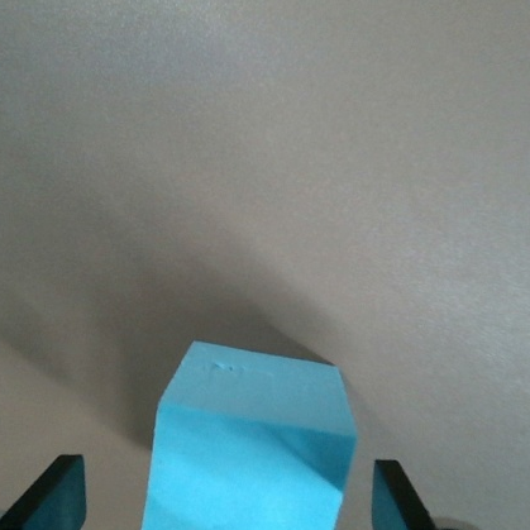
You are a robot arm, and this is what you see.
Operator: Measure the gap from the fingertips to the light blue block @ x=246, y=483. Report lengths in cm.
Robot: Approx. 1.7 centimetres.
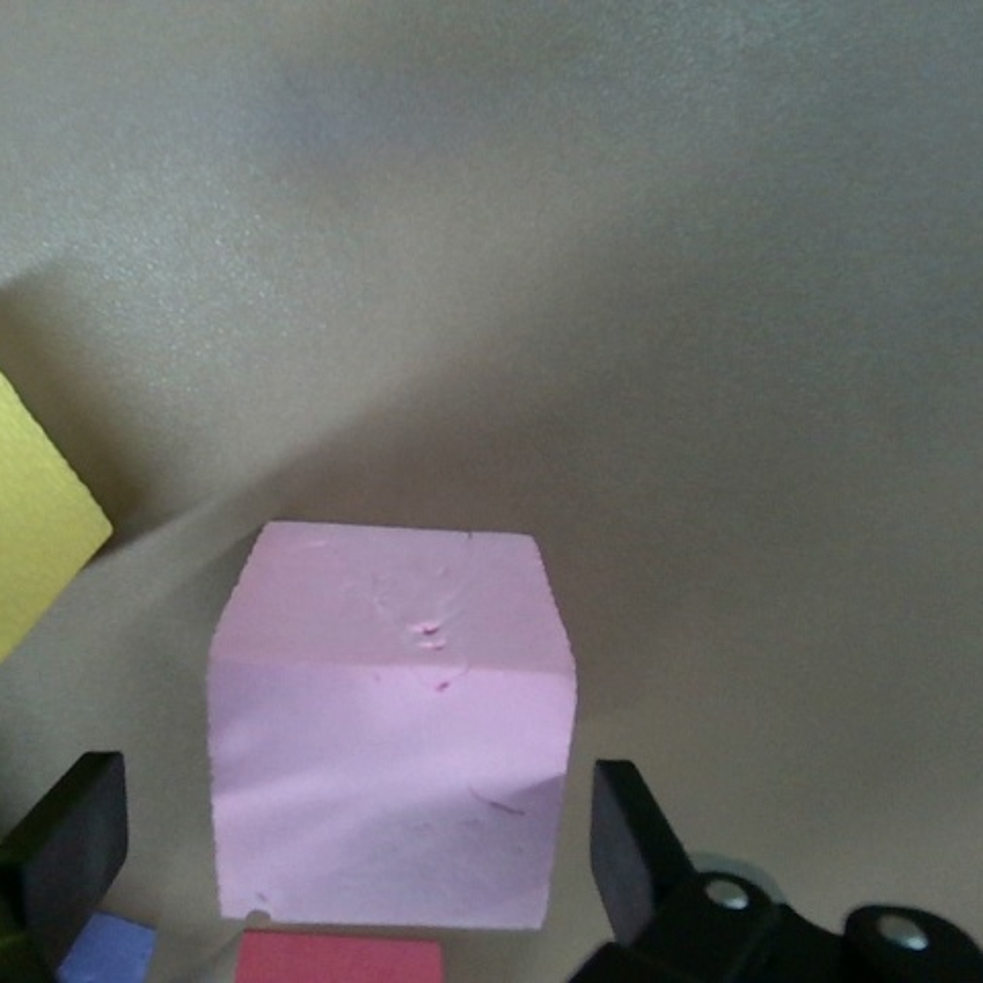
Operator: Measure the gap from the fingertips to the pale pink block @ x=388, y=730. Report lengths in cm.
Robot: Approx. 3.5 centimetres.
